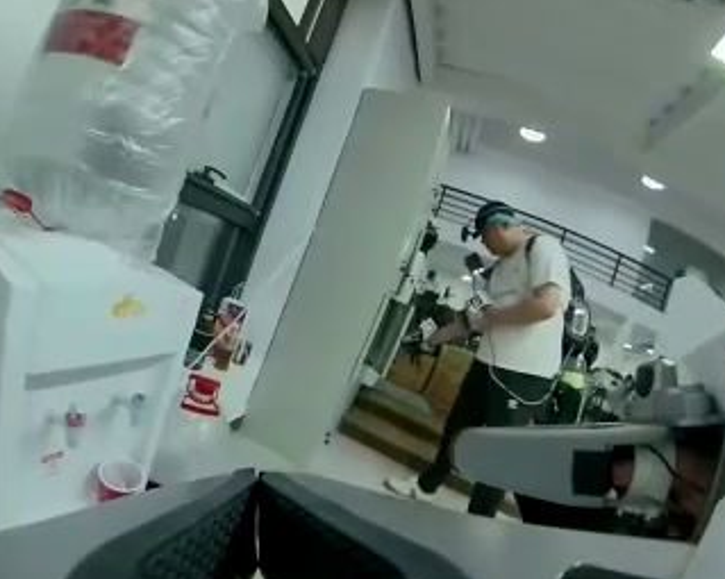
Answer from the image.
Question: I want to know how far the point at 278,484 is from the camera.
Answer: The point at 278,484 sits about 9.3 cm away.

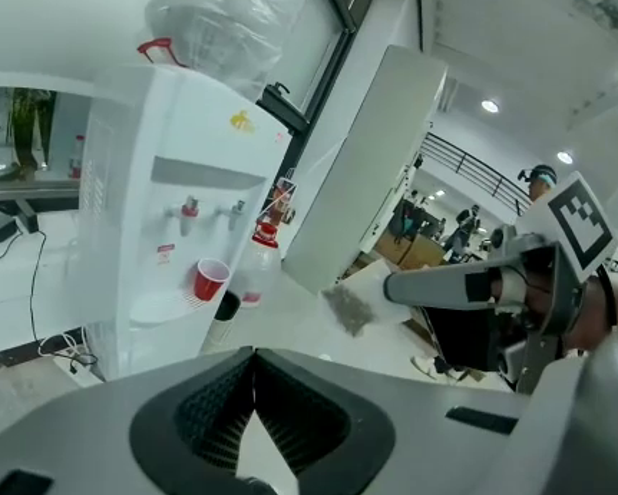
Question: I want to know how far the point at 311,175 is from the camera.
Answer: The point at 311,175 sits about 148.3 cm away.

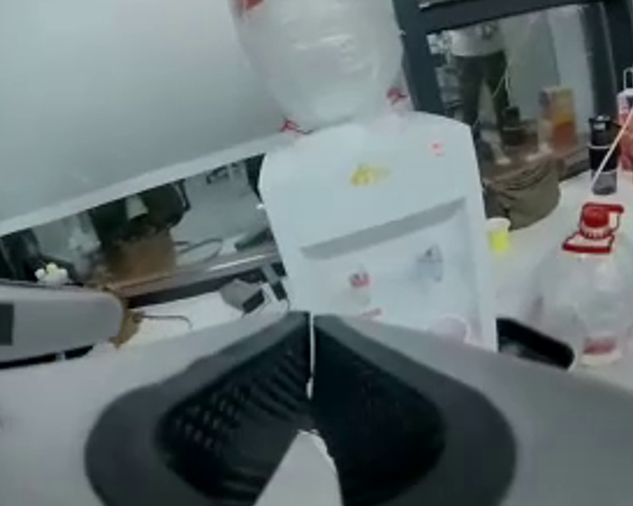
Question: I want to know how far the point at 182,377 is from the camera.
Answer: The point at 182,377 sits about 7.3 cm away.

